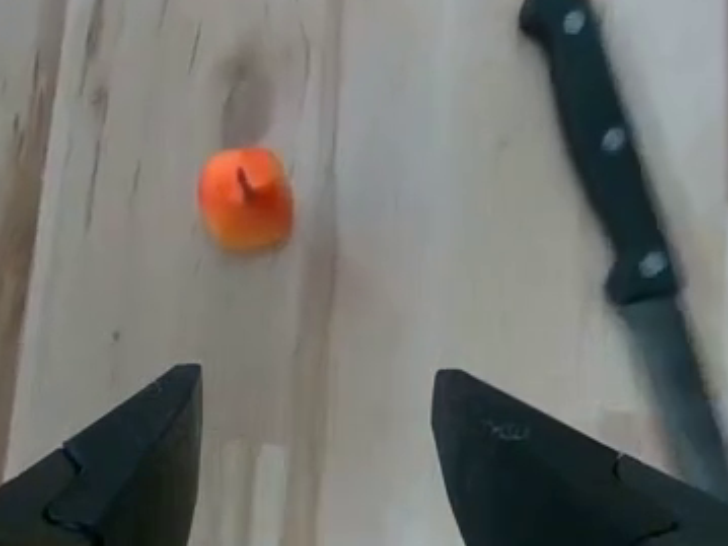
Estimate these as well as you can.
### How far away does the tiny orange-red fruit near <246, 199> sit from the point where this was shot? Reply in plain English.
The depth at the tiny orange-red fruit near <246, 199> is 18.3 centimeters.

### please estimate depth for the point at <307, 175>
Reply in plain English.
The distance from the camera to the point at <307, 175> is 21.6 centimeters.

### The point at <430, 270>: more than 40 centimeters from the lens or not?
no

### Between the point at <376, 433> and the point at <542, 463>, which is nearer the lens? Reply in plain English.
The point at <542, 463> and the point at <376, 433> differ in depth, and the closer of them is the point at <542, 463>.

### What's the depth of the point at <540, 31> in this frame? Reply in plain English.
The point at <540, 31> sits 22.4 centimeters from the camera.

